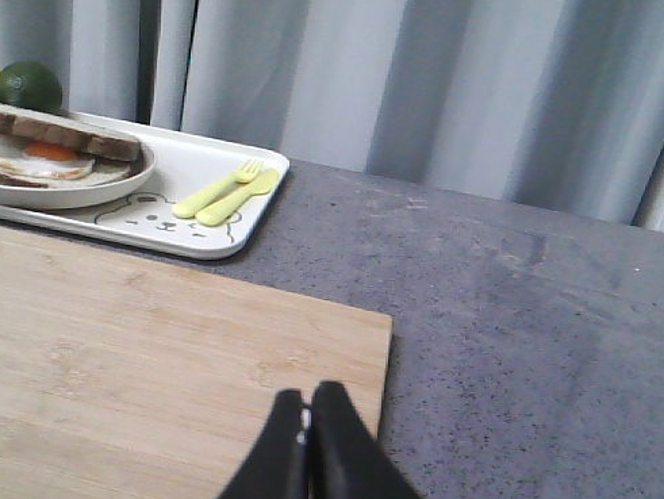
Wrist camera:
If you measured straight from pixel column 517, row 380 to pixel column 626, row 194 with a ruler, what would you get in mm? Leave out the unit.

414

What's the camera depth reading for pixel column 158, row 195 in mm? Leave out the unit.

603

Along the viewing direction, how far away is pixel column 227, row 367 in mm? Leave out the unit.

371

